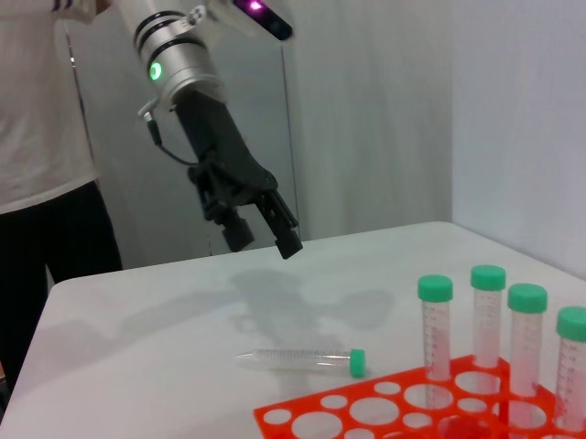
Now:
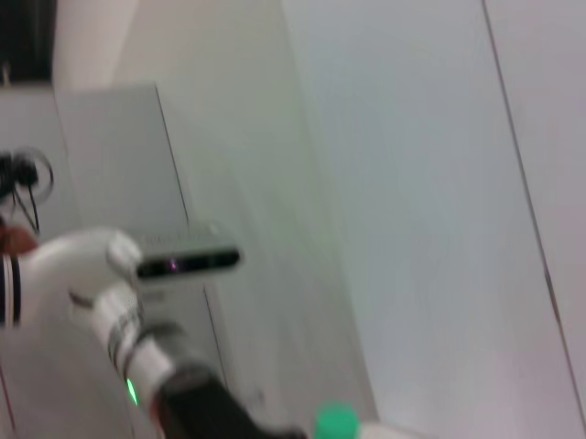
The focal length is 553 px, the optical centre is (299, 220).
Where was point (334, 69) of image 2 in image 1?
out of view
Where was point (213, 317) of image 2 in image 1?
[290, 110]
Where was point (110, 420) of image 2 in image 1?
[183, 188]
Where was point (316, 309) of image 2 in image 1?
[404, 109]
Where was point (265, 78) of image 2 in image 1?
out of view
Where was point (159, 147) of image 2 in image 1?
out of view
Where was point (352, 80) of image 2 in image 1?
out of view
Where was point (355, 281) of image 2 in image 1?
[461, 77]
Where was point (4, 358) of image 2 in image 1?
[89, 113]
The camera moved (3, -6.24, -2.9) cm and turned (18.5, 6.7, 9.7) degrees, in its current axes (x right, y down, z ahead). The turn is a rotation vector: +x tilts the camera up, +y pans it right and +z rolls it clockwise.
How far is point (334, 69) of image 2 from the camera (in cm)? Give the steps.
In image 1: out of view, so can't triangulate
Depth ≈ 79.4 cm
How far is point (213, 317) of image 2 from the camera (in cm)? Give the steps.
In image 1: (290, 110)
Lens distortion: small
Without the rotation = (290, 110) rotated by (-18.5, -6.7, -9.7) degrees = (222, 298)
Parallax in y = 298 - 317 = -19 px
Pixels from centre = 298 - 220 = 78 px
Depth = (focal length * move down - pixels from centre * move ahead) / parallax = (553 * (-6.24) - 78 * (-2.9)) / (-19) = (-3450.72 - (-226.2)) / (-19) = -3224.52 / (-19) = 169.7 cm
